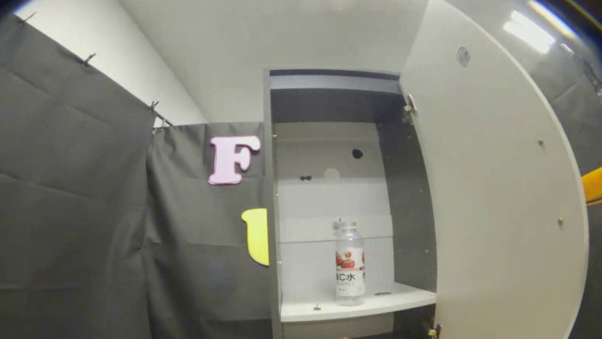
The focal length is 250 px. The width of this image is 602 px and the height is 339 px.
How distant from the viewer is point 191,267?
0.94 metres

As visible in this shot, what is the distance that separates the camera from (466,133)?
40.1 centimetres

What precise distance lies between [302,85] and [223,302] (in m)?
1.00

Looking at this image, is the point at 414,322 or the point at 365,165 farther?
the point at 365,165

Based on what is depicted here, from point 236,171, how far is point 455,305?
115.5 cm

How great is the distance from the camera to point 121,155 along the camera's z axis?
101.9 centimetres

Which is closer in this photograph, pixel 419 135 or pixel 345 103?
pixel 419 135

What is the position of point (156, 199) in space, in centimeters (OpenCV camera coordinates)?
(-71.2, 14.6, 107.6)

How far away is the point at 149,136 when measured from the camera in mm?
1307

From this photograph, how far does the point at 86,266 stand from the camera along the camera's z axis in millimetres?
614

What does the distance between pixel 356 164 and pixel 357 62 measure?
7.046 ft

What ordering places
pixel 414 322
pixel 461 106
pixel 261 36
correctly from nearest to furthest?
pixel 461 106 → pixel 414 322 → pixel 261 36

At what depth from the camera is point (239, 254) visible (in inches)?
39.41

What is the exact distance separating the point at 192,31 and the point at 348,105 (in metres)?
2.06

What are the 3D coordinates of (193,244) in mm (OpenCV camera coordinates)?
(-481, 373, 993)

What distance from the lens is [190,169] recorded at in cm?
121.3

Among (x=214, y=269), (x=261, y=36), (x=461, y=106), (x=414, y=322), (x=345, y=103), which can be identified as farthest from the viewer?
(x=261, y=36)

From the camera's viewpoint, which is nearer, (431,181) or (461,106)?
(461,106)

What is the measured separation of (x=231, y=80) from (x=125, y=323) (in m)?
2.84

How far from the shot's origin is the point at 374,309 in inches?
16.33

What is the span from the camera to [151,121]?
1.37 meters

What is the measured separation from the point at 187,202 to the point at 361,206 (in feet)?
2.64

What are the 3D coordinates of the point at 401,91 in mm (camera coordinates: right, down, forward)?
(289, -262, 650)
